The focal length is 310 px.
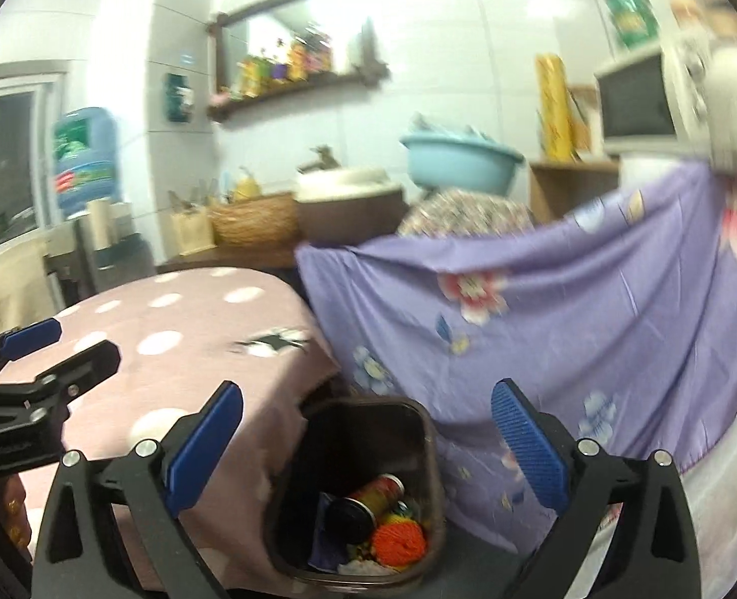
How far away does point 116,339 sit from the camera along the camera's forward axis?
386 mm

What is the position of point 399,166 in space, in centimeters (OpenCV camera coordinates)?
(11.3, -48.2, 105.5)

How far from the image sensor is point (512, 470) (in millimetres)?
564

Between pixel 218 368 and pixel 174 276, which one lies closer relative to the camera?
pixel 218 368

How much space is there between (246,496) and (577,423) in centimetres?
52.3

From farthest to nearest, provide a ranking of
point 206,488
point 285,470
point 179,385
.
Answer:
point 285,470 > point 179,385 > point 206,488

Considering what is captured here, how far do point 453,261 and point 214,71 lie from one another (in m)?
1.32

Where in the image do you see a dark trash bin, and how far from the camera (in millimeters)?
(361, 412), 484 millimeters

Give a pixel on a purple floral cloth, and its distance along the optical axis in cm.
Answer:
(593,321), 36.5 cm

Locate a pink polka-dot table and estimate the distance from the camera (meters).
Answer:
[189,331], 0.406 meters

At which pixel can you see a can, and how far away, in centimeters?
(374, 498), 44.7 centimeters

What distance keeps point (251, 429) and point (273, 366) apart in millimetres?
87

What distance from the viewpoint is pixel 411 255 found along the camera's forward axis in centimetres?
60.4

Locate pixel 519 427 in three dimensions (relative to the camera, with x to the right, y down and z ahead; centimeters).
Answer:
(5.0, 4.3, 8.8)

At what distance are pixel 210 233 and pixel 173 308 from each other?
61.6 centimetres

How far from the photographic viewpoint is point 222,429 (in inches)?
3.57

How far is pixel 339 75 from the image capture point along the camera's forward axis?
873mm

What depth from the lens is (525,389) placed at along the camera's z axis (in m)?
0.47

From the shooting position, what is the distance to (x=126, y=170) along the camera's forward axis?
32.54 inches

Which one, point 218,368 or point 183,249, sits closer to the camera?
point 218,368

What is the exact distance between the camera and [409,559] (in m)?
0.34
